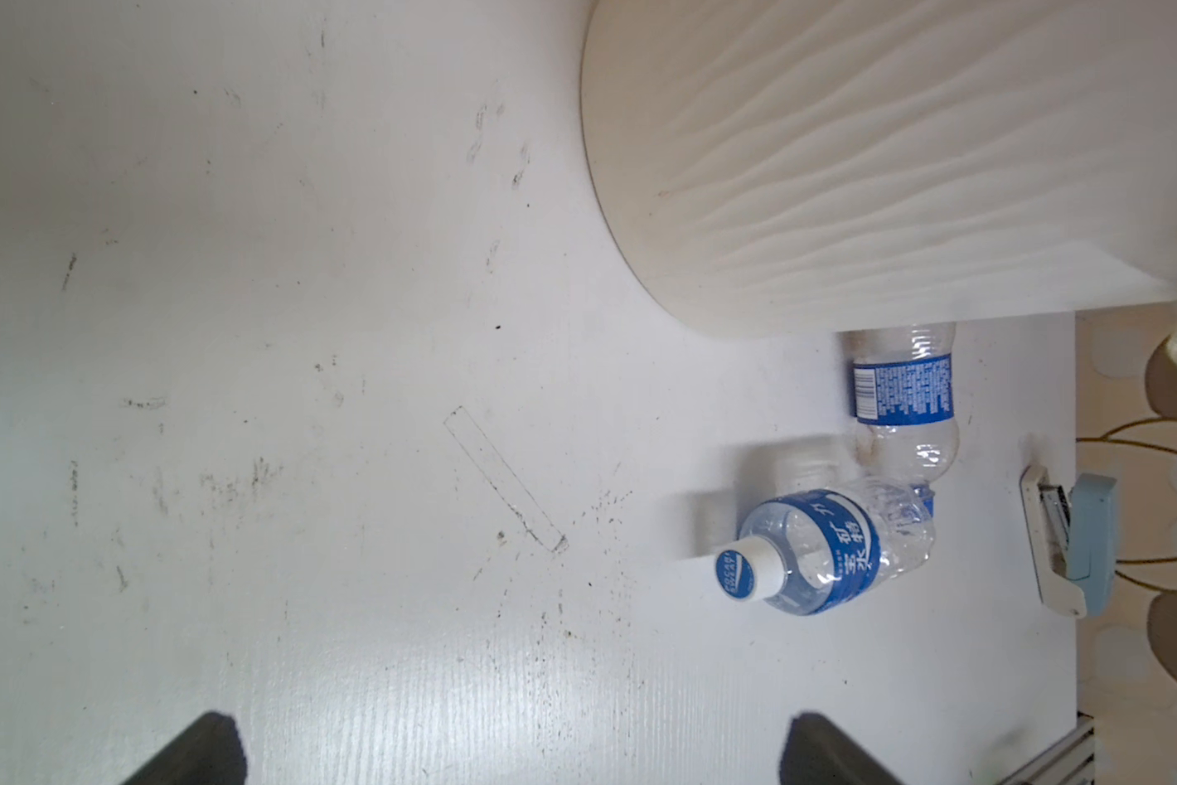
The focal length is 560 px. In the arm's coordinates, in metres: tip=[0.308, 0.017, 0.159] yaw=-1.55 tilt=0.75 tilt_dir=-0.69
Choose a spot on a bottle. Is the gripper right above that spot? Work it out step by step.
Bottle: pixel (823, 542)
Where the gripper would land: (324, 591)
Error right in the image ≈ 0.254 m
Error up in the image ≈ 0.006 m
Image right, in the arm's axes = (cos(yaw), sin(yaw)) = (cos(-1.55), sin(-1.55)) = (0.021, -1.000)
Image up, in the arm's axes = (-sin(yaw), cos(yaw)) = (1.000, 0.021)
Move = error right × image right + error up × image up = 0.254 × (0.021, -1.000) + 0.006 × (1.000, 0.021) = (0.011, -0.254) m
Goal = tip + move = (0.308, 0.017) + (0.011, -0.254) = (0.319, -0.237) m
Distance to move = √(0.011² + (-0.254)²) = 0.254 m
Lined up (within 0.02 m)? 0.254 ≥ 0.02, so no
